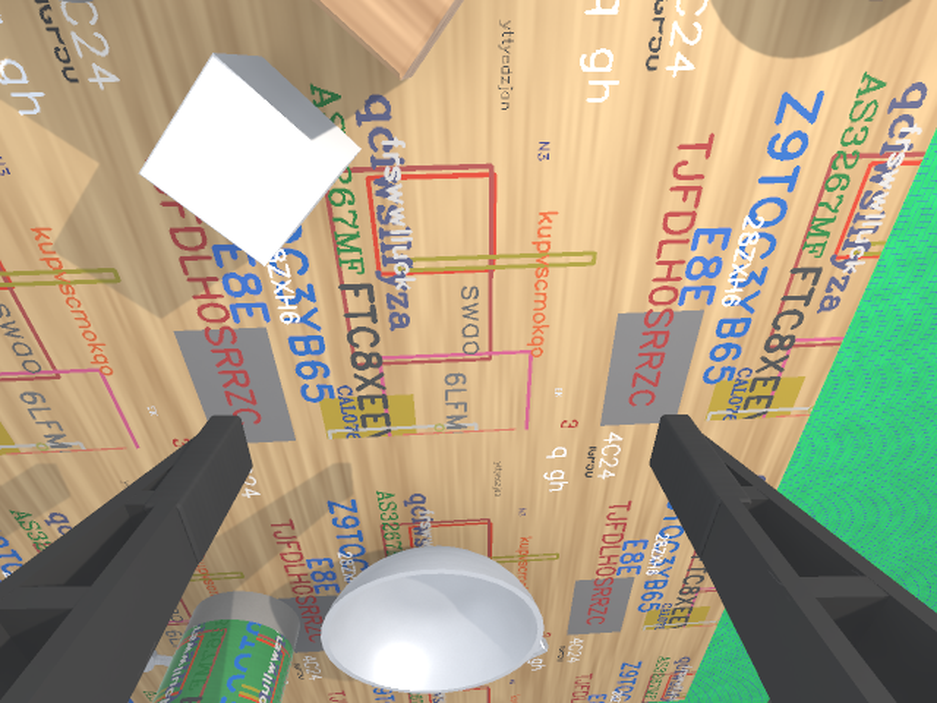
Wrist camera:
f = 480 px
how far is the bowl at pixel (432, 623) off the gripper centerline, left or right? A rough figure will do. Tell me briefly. Just about 14 millimeters to the left.
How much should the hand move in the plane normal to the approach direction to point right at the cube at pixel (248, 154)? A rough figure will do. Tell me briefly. It needs 48 millimeters to the left and 61 millimeters up.
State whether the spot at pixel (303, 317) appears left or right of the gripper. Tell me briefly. Left, as far as I can tell.
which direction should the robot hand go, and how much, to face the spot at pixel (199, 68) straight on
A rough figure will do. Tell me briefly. Move 69 millimeters to the left and 80 millimeters up.
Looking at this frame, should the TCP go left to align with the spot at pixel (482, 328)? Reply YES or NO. NO.
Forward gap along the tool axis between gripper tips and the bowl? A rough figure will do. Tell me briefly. Approx. 71 millimeters.
